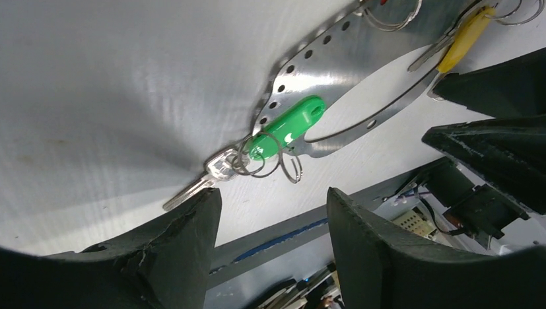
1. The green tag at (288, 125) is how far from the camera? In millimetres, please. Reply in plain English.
From the viewpoint of this photo, the green tag at (288, 125) is 152 mm away.
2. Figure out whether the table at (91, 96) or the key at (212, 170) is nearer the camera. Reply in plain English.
Weighing the key at (212, 170) against the table at (91, 96) for camera distance, the nearer is the table.
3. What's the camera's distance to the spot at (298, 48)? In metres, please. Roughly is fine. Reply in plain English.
The range from the camera to the spot at (298, 48) is 0.12 m.
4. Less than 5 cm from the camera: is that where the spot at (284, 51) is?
no
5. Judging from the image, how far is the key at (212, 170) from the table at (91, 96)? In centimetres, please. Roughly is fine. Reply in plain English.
A straight line from the key at (212, 170) to the table at (91, 96) would be 7 cm long.
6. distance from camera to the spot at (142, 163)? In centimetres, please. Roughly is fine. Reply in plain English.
The spot at (142, 163) sits 12 cm from the camera.
